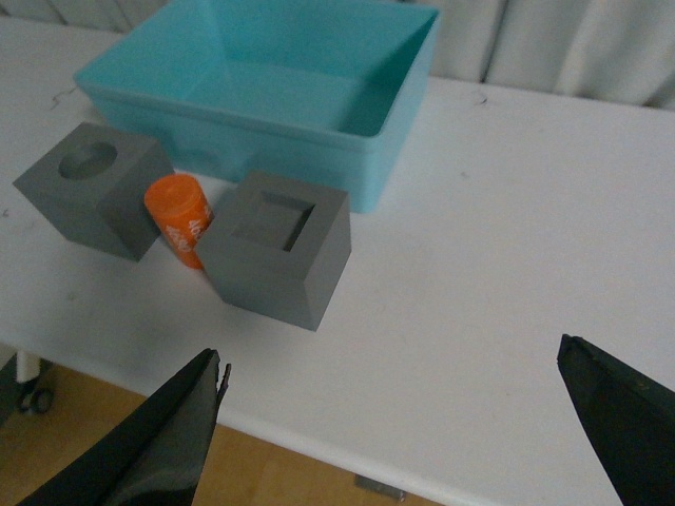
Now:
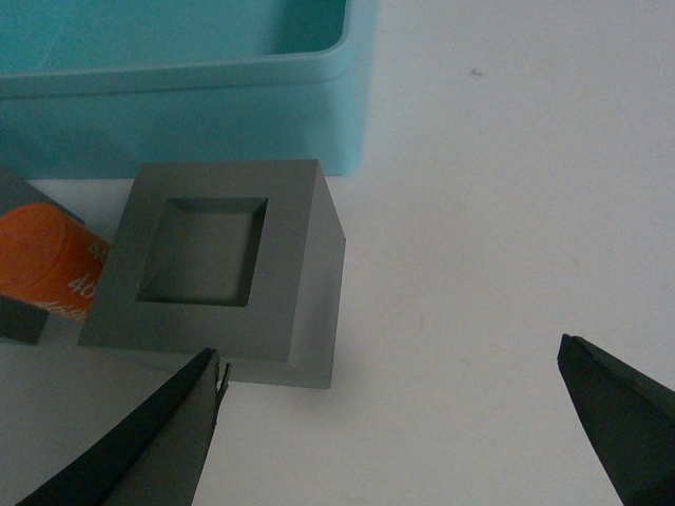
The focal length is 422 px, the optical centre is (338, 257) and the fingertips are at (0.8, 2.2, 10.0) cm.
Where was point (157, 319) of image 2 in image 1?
[241, 246]
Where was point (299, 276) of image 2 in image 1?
[321, 244]
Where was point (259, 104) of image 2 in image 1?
[322, 156]
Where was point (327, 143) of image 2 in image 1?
[356, 189]
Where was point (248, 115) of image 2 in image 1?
[313, 160]
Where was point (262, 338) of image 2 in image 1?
[293, 267]
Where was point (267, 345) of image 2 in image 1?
[295, 270]
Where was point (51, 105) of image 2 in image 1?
[193, 124]
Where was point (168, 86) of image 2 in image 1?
[268, 132]
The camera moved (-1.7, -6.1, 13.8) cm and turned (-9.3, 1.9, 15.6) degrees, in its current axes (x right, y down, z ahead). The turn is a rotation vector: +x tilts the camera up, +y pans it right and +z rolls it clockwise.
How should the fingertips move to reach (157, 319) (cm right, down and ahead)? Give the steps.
In image 1: (241, 246)
Lens distortion: small
With the camera's turn undone = (241, 246) rotated by (9.3, -1.9, -15.6) degrees = (216, 206)
Disparity in y = 206 - 319 = -113 px
Pixels from centre = 206 - 257 = -51 px
Depth = (focal length · move down - pixels from centre · move ahead) / disparity = (422 · (-6.1) - (-51) · 13.8) / (-113) = (-2574.2 - (-703.8)) / (-113) = -1870.4 / (-113) = 16.6 cm
Right of the camera = (x - centre x) · depth / focal length = (157 - 338) · 16.6 / 422 = -7.1 cm
Down from the camera = (y - centre y) · depth / focal length = (319 - 257) · 16.6 / 422 = 2.4 cm
From the fingertips = (right, down, depth) - fingertips = (-7.1, 2.4, 16.6) - (0.8, 2.2, 10.0) = (-7.9, 0.2, 6.6) cm
Between the fingers? no
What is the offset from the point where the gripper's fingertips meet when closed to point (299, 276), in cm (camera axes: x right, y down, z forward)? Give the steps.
In image 1: (321, 244)
Lens distortion: small
With the camera's turn undone = (321, 244) rotated by (9.3, -1.9, -15.6) degrees = (294, 182)
Disparity in y = 182 - 276 = -94 px
Pixels from centre = 182 - 257 = -75 px
Depth = (focal length · move down - pixels from centre · move ahead) / disparity = (422 · (-6.1) - (-75) · 13.8) / (-94) = (-2574.2 - (-1035)) / (-94) = -1539.2 / (-94) = 16.4 cm
Right of the camera = (x - centre x) · depth / focal length = (299 - 338) · 16.4 / 422 = -1.5 cm
Down from the camera = (y - centre y) · depth / focal length = (276 - 257) · 16.4 / 422 = 0.7 cm
From the fingertips = (right, down, depth) - fingertips = (-1.5, 0.7, 16.4) - (0.8, 2.2, 10.0) = (-2.3, -1.5, 6.4) cm
Between the fingers? no
